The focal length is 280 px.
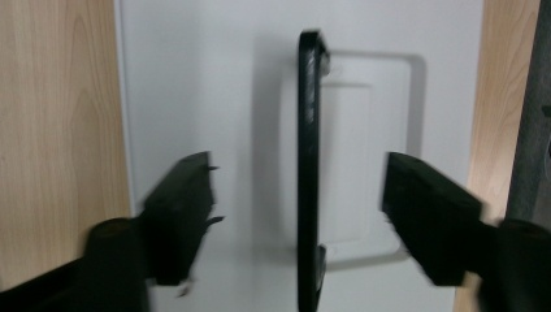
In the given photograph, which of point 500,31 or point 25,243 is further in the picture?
point 500,31

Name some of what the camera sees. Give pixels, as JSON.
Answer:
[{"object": "box", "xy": [195, 98]}, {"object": "white lid", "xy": [364, 148]}]

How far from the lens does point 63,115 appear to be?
237 mm

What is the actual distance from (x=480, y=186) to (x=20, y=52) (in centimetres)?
48.0

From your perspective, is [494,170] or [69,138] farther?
[494,170]

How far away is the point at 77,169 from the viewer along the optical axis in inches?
9.64

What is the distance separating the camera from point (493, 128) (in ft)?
1.080

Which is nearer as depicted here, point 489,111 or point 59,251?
point 59,251

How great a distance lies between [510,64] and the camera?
1.052 feet

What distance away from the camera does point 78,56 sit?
233 millimetres

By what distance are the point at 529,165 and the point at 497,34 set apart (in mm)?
1141

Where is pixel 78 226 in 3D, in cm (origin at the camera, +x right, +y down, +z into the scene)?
(-17.6, 6.4, 25.2)

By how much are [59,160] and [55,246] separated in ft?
0.257

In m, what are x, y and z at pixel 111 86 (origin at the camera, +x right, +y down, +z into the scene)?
(-0.140, -0.059, 0.241)

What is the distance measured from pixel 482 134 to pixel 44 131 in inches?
17.56

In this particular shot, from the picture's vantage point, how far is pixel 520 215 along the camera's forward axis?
115.7cm

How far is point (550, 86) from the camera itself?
3.576ft

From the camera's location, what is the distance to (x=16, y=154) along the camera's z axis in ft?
0.769
